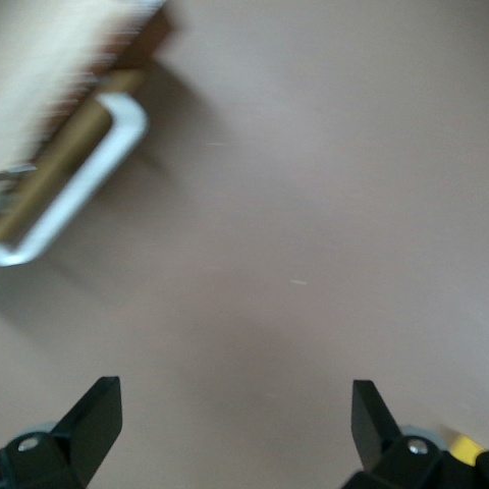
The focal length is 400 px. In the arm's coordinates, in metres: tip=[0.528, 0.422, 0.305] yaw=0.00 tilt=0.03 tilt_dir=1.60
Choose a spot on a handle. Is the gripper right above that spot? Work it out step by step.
Handle: at (126, 131)
Going straight down, the gripper lands at: (255, 275)
Error right in the image ≈ -0.100 m
Error up in the image ≈ 0.140 m
Image right, in the arm's axes = (cos(yaw), sin(yaw)) = (cos(0.00), sin(0.00)) = (1.000, 0.000)
Image up, in the arm's axes = (-sin(yaw), cos(yaw)) = (0.000, 1.000)
Move = error right · image right + error up · image up = -0.100 · (1.000, 0.000) + 0.140 · (0.000, 1.000) = (-0.100, 0.140) m
New position = tip + move = (0.528, 0.422) + (-0.100, 0.140) = (0.428, 0.562) m
Length of the move = √((-0.100)² + 0.140²) = 0.172 m
Lined up (within 0.02 m)? 0.172 ≥ 0.02, so no
